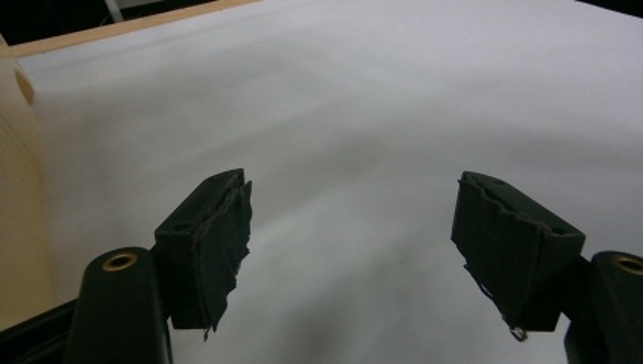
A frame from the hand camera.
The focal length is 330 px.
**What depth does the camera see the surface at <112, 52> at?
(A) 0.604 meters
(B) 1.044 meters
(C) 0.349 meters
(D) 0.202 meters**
C

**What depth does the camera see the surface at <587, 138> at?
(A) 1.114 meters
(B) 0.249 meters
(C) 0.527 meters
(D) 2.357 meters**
B

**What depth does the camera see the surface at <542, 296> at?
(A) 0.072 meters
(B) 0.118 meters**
A

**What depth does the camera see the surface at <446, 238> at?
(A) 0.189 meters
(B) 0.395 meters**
A

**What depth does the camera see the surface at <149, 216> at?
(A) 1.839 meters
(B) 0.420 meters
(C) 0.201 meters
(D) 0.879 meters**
C

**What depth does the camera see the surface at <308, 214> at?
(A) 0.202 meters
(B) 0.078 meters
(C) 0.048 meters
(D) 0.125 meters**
A

